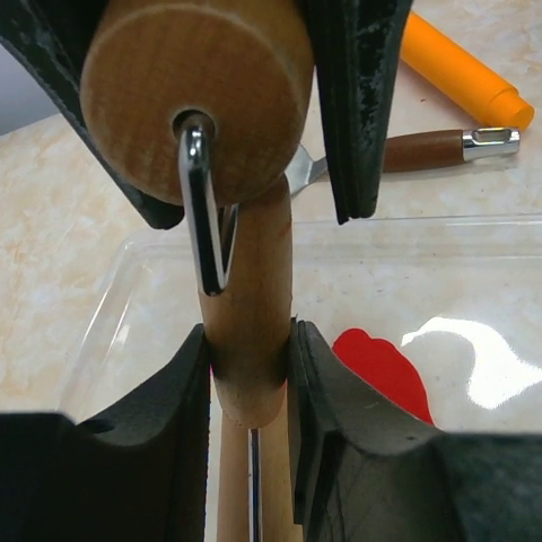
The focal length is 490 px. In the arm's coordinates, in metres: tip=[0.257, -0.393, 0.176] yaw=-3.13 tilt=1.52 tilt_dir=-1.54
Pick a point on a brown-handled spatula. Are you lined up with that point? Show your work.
Brown-handled spatula: pixel (420, 151)
Spot straight below the gripper: (375, 467)
Error right in the image: about 0.067 m
Error up in the image: about 0.202 m
Image right, in the arm's axes = (cos(yaw), sin(yaw)) = (cos(-3.13), sin(-3.13)) = (-1.000, -0.012)
Image up, in the arm's axes = (-sin(yaw), cos(yaw)) = (0.012, -1.000)
Move = error right * image right + error up * image up = 0.067 * (-1.000, -0.012) + 0.202 * (0.012, -1.000) = (-0.065, -0.203) m
Target = tip + move = (0.257, -0.393) + (-0.065, -0.203) = (0.192, -0.596) m
Distance to move = sqrt((-0.065)^2 + (-0.203)^2) = 0.213 m
Lined up (within 0.02 m)? 0.213 >= 0.02, so no
